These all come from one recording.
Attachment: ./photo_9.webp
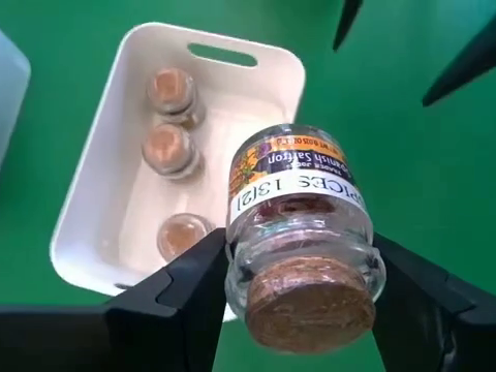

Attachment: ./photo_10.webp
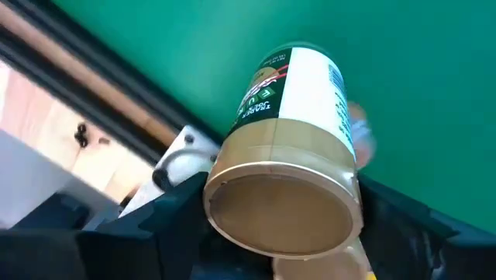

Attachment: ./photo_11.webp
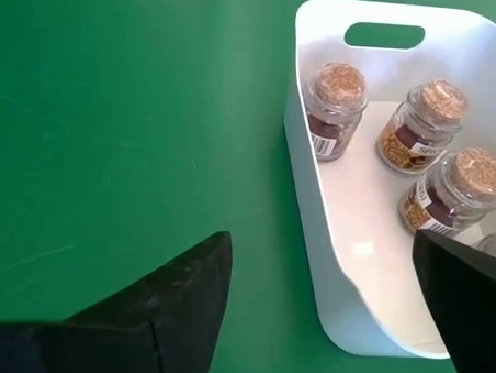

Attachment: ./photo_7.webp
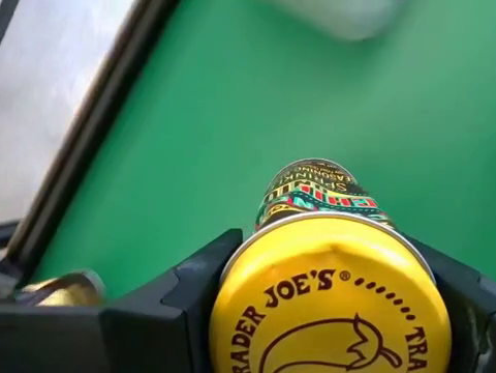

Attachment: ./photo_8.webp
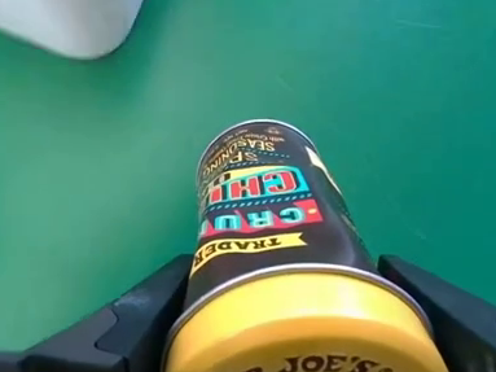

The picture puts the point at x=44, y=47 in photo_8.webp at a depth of 20 cm.
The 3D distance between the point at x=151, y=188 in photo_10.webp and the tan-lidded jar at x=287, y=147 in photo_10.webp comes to 24 cm.
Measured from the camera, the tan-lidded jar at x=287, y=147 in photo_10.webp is 8 cm away.
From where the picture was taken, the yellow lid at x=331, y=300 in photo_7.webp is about 6 cm away.
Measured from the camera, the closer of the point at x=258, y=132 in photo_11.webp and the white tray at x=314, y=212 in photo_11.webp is the white tray at x=314, y=212 in photo_11.webp.
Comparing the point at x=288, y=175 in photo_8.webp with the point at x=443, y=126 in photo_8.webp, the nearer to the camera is the point at x=288, y=175 in photo_8.webp.
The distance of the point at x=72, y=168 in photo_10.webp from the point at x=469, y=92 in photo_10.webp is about 42 cm.
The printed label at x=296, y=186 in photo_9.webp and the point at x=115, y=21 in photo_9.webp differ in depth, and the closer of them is the printed label at x=296, y=186 in photo_9.webp.
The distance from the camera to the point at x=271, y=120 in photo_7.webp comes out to 25 cm.
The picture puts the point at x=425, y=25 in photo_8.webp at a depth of 25 cm.
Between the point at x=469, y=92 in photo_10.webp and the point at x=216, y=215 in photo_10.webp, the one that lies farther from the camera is the point at x=469, y=92 in photo_10.webp.
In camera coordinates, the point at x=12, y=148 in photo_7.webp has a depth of 136 cm.
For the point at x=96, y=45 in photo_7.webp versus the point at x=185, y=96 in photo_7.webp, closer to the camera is the point at x=185, y=96 in photo_7.webp.
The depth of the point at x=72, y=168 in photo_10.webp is 32 cm.
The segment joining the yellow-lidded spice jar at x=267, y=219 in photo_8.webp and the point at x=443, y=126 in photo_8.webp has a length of 19 cm.
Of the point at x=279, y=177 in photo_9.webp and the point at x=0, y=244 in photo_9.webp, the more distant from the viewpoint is the point at x=0, y=244 in photo_9.webp.
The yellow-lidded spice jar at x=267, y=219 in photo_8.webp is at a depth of 9 cm.
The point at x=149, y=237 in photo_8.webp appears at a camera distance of 20 cm.
